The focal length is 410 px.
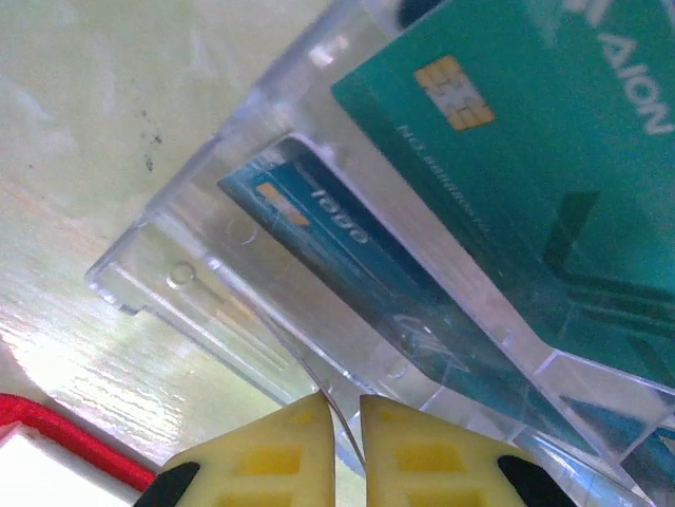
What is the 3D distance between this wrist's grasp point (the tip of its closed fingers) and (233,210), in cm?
6.6

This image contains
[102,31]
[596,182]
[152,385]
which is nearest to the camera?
[596,182]

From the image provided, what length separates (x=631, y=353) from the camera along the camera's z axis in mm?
75

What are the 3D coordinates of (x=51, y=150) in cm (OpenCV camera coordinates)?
(-7.5, -2.7, 10.6)

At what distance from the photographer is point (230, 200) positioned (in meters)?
0.120

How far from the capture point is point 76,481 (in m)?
0.128

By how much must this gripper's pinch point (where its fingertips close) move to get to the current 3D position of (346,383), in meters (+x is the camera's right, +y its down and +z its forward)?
(0.000, 0.008, 0.047)

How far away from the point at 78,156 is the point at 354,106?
85 millimetres

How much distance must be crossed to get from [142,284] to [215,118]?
53 millimetres

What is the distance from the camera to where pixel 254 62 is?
4.52 inches

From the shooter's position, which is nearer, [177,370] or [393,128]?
[393,128]

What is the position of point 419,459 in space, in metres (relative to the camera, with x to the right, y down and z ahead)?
(0.014, 0.036, 0.071)

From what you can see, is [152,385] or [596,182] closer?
[596,182]

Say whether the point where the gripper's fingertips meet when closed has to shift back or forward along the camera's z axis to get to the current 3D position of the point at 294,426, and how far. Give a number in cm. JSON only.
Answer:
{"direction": "back", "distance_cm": 1.8}

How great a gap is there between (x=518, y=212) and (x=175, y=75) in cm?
9.6

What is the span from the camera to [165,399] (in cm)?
13.1

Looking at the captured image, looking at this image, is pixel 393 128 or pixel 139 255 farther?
pixel 139 255

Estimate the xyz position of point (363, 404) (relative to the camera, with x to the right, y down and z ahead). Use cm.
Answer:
(0.5, 3.1, 8.4)

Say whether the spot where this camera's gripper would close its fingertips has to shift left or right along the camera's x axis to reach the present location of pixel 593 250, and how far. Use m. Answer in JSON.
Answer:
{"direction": "right", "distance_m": 0.034}

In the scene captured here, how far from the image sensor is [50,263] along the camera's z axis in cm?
11.2

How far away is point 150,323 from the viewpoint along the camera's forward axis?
124 millimetres

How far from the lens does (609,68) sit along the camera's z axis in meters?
0.036

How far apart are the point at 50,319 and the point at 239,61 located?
9.0 centimetres

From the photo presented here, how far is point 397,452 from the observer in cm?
6.7

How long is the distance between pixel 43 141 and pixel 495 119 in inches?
4.39

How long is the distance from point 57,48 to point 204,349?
91 mm

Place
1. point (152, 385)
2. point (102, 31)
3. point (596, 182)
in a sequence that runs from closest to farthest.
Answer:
point (596, 182)
point (102, 31)
point (152, 385)
